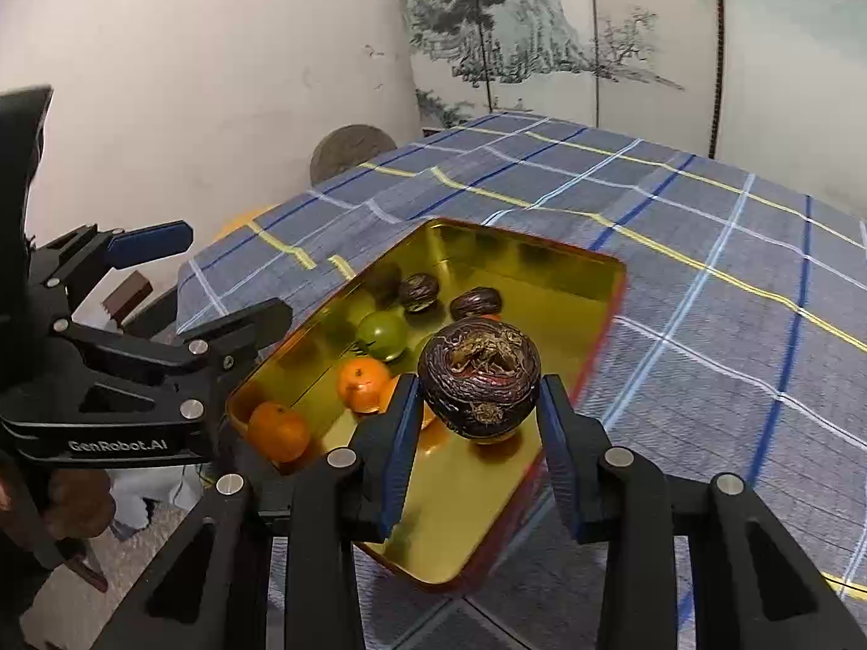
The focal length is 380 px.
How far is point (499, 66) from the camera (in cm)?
131.9
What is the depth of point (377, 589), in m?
0.148
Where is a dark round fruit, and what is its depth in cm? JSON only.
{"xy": [417, 293], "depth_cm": 29.9}
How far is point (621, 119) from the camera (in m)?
1.051
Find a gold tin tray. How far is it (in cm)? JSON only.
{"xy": [469, 492], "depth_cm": 19.2}
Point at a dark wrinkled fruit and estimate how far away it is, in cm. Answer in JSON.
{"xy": [479, 369], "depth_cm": 11.0}
